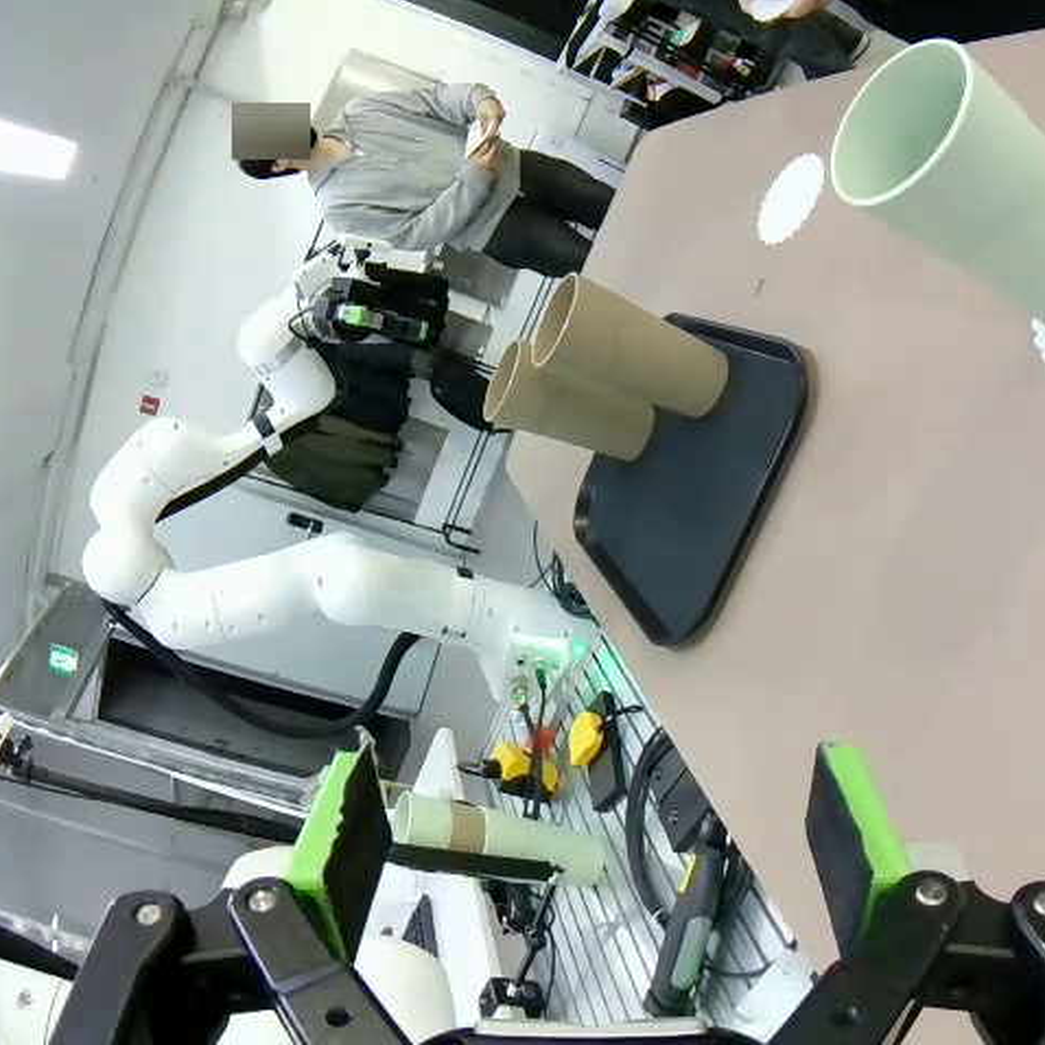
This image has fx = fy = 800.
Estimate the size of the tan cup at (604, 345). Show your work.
Physical size ≈ 16.8 cm
Edge pixels: (545, 316), (715, 401)
Size in pixels = √((715 − 545)² + (401 − 316)²) = 190 px
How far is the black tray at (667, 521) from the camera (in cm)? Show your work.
Physical size ≈ 26.4 cm
Edge pixels: (623, 604), (749, 332)
Size in pixels = √((749 − 623)² + (604 − 332)²) = 300 px
Depth = focal length × physical size ÷ size in pixels = 800 × 26.4 ÷ 300 = 70.4 cm
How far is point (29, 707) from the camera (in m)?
3.624
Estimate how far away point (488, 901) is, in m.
1.063
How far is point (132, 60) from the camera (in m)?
2.654
